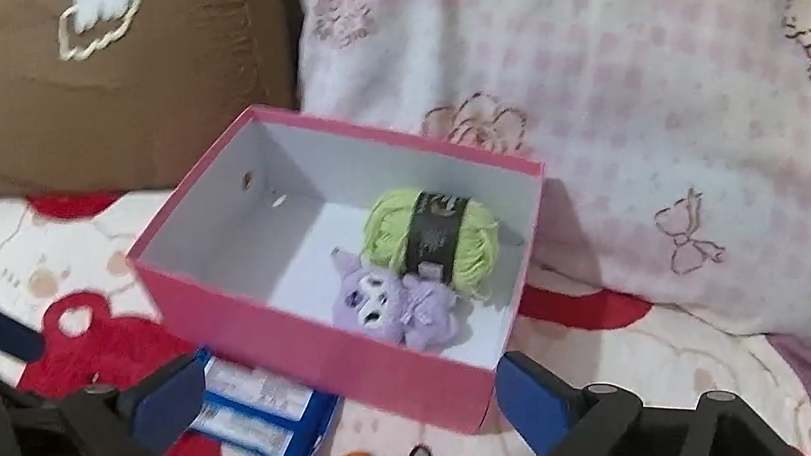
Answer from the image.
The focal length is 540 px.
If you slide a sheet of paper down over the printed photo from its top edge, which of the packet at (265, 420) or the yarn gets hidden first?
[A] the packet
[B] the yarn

B

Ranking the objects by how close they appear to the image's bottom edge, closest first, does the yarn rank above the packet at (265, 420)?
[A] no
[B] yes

A

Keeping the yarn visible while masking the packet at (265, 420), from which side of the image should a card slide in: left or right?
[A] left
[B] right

A

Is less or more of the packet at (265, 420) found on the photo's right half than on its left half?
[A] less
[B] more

A

